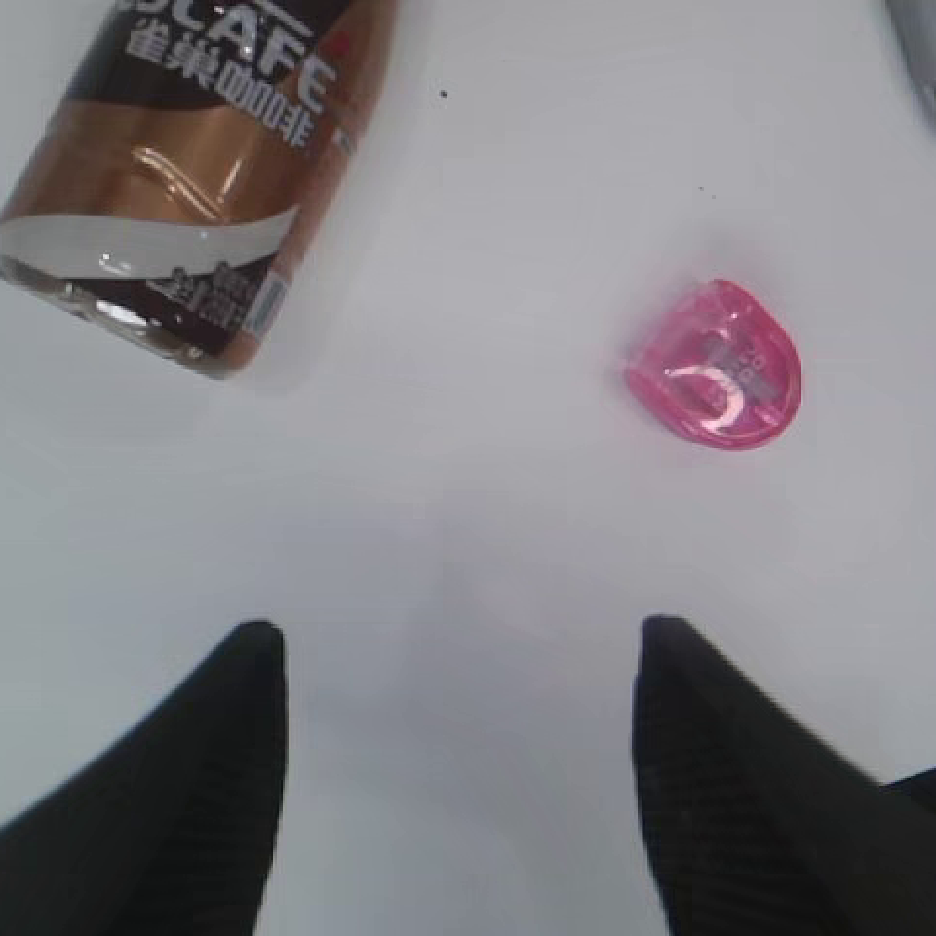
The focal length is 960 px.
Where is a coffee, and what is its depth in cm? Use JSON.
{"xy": [199, 166], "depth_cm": 18.3}
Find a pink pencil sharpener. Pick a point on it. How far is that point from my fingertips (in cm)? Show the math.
Where the fingertips would meet: pixel (463, 688), depth ≈ 12.0 cm
Pink pencil sharpener: pixel (716, 365), depth ≈ 24.3 cm
Ahead = object depth - fingertip depth = 24.3 - 12.0 = 12.3 cm
Right of the fingertips ≈ 6.6 cm
Down from the fingertips ≈ -5.0 cm
Straight-line distance = √(ahead² + right² + down²) = √(12.3² + 6.6² + (-5.0)²) = 14.8 cm
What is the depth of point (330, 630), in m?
0.255
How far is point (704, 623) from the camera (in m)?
0.266
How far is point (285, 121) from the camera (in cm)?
18.9
